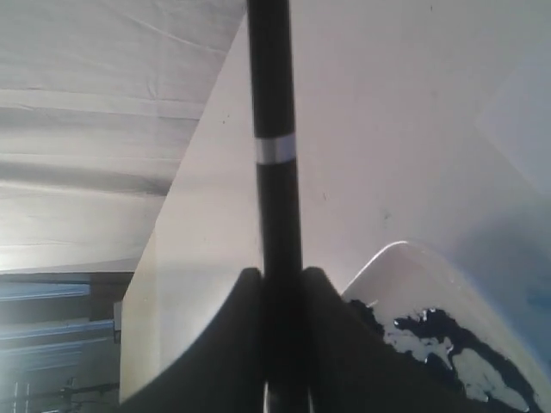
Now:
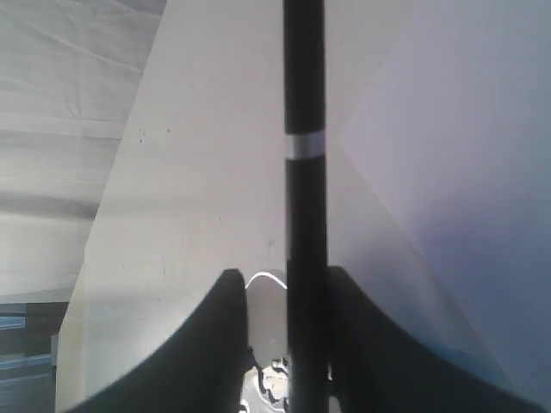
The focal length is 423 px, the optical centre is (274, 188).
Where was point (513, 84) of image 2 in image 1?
out of view
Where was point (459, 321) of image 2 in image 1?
out of view
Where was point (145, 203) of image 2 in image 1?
[229, 179]
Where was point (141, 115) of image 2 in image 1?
[223, 96]
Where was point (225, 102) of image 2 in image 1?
[330, 84]
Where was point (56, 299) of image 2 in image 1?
[121, 269]
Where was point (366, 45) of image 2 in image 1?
[511, 29]
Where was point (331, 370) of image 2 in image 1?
on the gripper
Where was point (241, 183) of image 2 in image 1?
[351, 161]
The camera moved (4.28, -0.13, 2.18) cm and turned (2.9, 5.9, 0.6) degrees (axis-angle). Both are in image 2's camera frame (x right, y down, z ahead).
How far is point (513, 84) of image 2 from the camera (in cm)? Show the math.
Match in image 1: out of view, so can't triangulate
Depth: about 11.5 cm
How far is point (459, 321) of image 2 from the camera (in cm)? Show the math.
Match in image 1: out of view, so can't triangulate
Depth: about 12.7 cm
